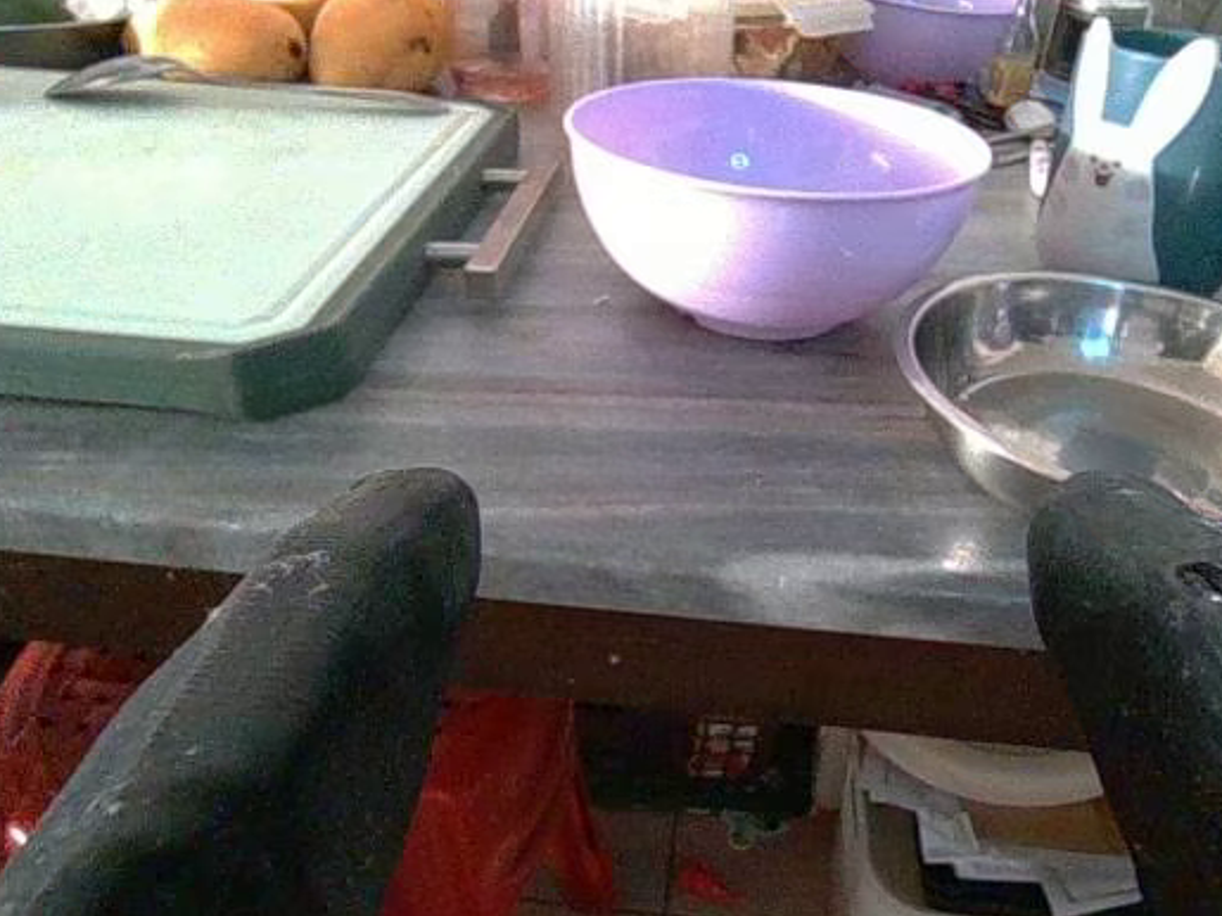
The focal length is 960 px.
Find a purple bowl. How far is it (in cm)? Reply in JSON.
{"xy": [769, 198], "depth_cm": 26.4}
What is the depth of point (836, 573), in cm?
23.2
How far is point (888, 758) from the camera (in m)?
0.729
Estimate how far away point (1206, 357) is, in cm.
30.2
